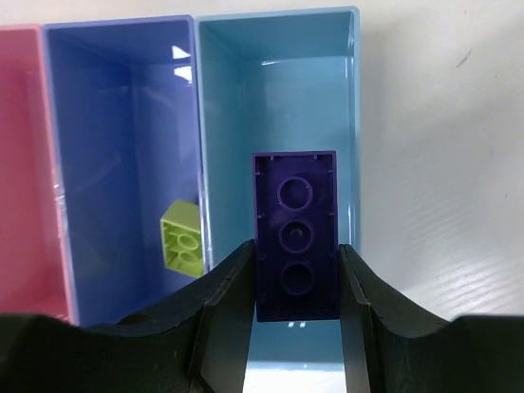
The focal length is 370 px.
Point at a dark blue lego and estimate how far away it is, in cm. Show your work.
Location: (294, 217)
Edges: (294, 152), (298, 320)
Size in pixels = √((298 - 294)² + (320 - 152)²) = 168 px
Actual size ≈ 6.3 cm
Distance = focal length × actual size / size in pixels = 370 × 6.3 / 168 = 13.9 cm
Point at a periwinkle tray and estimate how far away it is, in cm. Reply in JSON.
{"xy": [123, 122], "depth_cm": 23.2}
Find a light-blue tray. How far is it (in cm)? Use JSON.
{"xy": [275, 84], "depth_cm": 23.4}
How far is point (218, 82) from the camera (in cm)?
19.0
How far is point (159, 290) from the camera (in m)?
0.258
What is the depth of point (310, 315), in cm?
13.9
